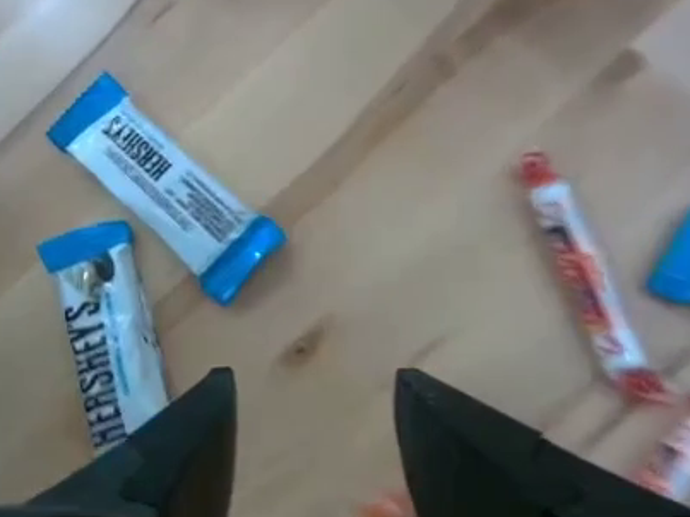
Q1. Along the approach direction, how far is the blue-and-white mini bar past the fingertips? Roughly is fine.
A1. 8 centimetres

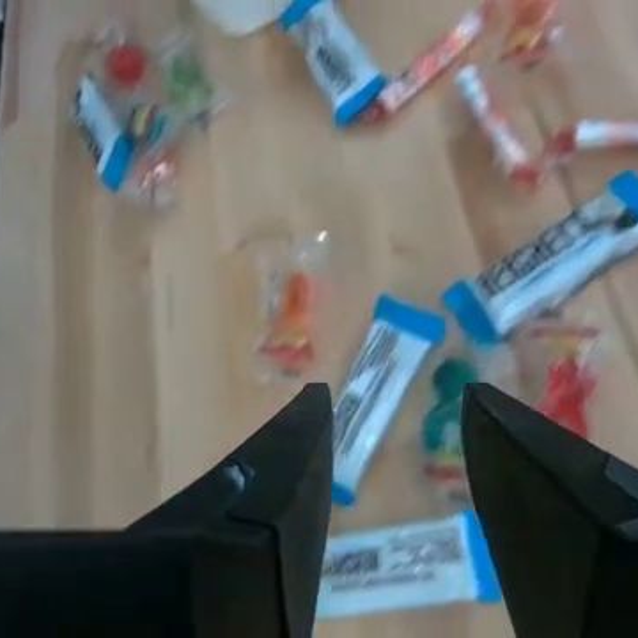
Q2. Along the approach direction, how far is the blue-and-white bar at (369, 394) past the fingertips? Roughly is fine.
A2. 12 centimetres

